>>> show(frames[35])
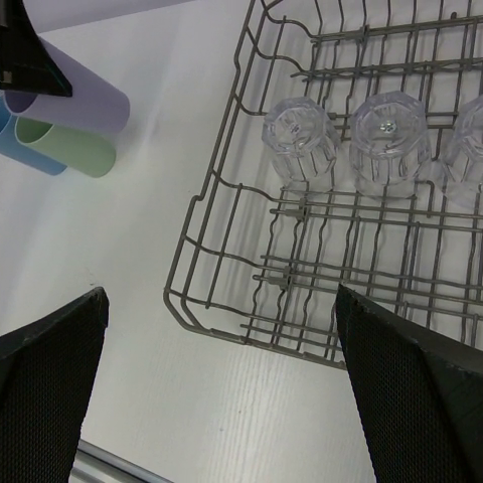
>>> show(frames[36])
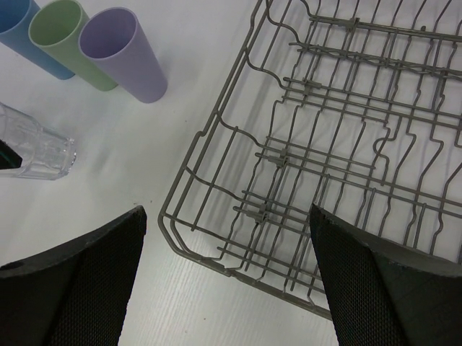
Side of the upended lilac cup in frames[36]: left.
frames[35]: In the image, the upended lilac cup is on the left.
